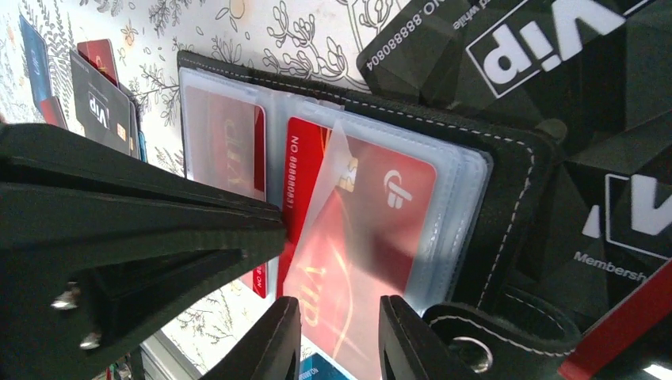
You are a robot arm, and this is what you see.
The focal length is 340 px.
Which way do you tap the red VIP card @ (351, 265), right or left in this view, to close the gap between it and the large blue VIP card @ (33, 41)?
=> Left
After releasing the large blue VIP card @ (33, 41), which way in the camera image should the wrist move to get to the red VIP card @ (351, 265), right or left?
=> Right
